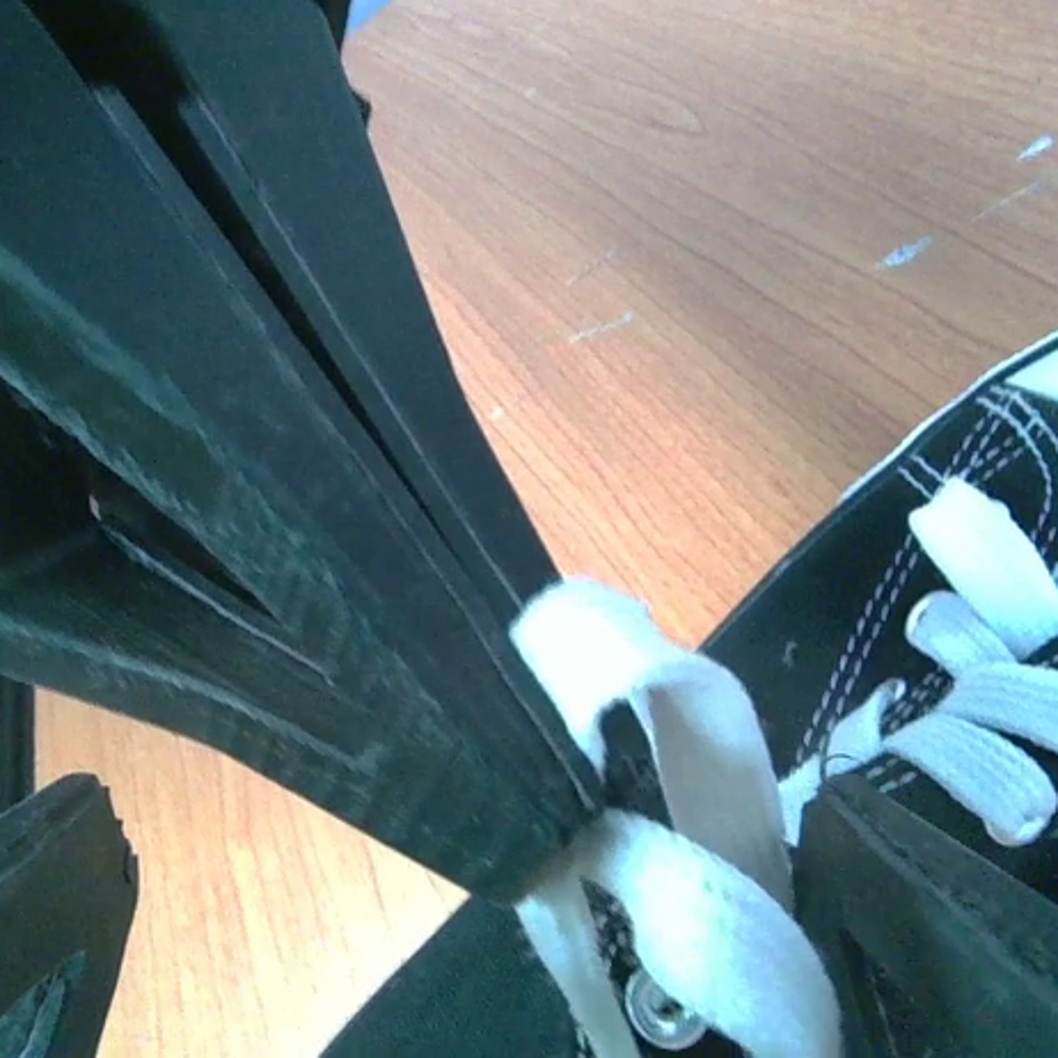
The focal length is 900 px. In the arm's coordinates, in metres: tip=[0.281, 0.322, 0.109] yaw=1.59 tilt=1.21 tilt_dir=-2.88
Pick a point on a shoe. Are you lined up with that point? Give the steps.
Shoe: at (962, 646)
Spot straight below the gripper: (457, 824)
Gap right in the image ≈ 0.052 m
Gap up in the image ≈ 0.030 m
Image right, in the arm's axes = (cos(yaw), sin(yaw)) = (cos(1.59), sin(1.59)) = (-0.019, 1.000)
Image up, in the arm's axes = (-sin(yaw), cos(yaw)) = (-1.000, -0.019)
Move = gap right × image right + gap up × image up = 0.052 × (-0.019, 1.000) + 0.030 × (-1.000, -0.019) = (-0.031, 0.051) m
Target = tip + move = (0.281, 0.322) + (-0.031, 0.051) = (0.250, 0.373) m
Distance to move = √((-0.031)² + 0.051²) = 0.060 m
Lined up (within 0.02 m)? 0.060 ≥ 0.02, so no
